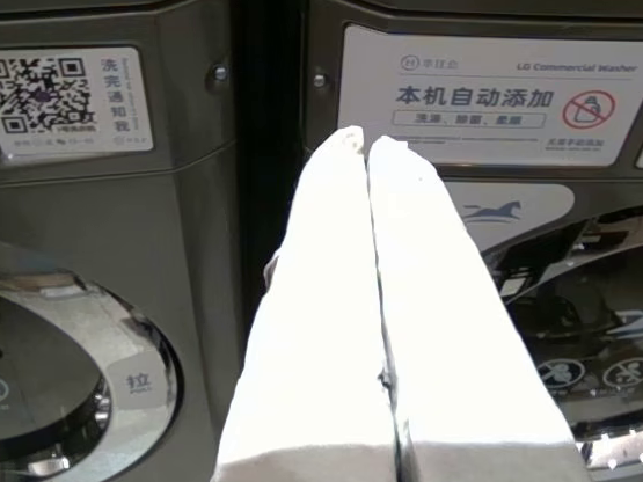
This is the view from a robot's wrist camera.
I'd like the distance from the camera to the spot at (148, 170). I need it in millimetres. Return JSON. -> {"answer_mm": 521}
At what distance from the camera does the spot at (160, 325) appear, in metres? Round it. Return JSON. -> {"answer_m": 0.67}
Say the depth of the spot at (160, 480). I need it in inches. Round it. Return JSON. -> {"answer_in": 37}
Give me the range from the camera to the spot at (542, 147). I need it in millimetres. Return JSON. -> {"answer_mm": 514}
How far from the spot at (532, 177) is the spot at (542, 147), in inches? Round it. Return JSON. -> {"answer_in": 1}
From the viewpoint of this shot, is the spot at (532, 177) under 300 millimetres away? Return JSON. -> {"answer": false}
